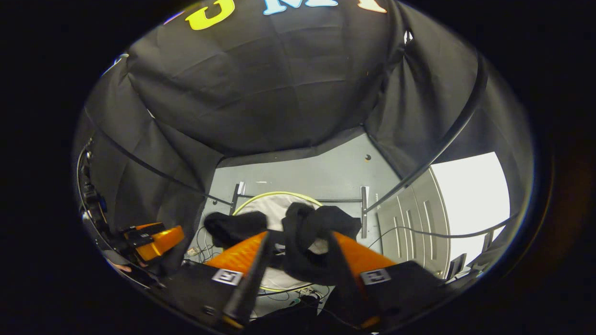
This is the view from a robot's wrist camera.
Q1. Depth of the point at (317,172) from the viewer in cm? Number only.
A1. 88.5

Q2. Tell me which of the point at (295,69) and the point at (391,143) sits nearer to the lens.
A2. point at (295,69)

Q3. Nearer to camera: the point at (333,151), or the point at (301,94)?
A3. point at (301,94)

Q4. how far away is the point at (306,125) from the camera in this shot
Measure in cm. Number only.
A4. 83.1

Q5. Can you tell how far the point at (269,188) is from the camera in cm? Number only.
A5. 88.6

Q6. Give the 3D distance separating the point at (295,69) and the point at (333,151). Measure in cm. Number only.
A6. 58.7

